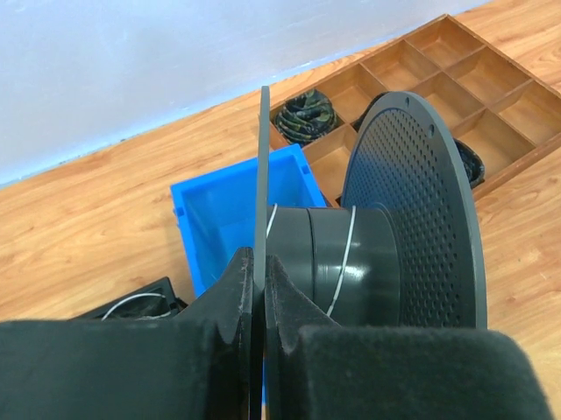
So how far away from us is the point at (x=53, y=78) in this picture (inches)? Tell me briefly.
Answer:
It's about 19.1 in away.
So how far away from us is the point at (x=47, y=227) in this picture (inches)? Tell me briefly.
Answer:
It's about 20.8 in away.
So how far away from us is the point at (x=240, y=252) in this picture (inches)? Tell me briefly.
Answer:
It's about 5.4 in away.
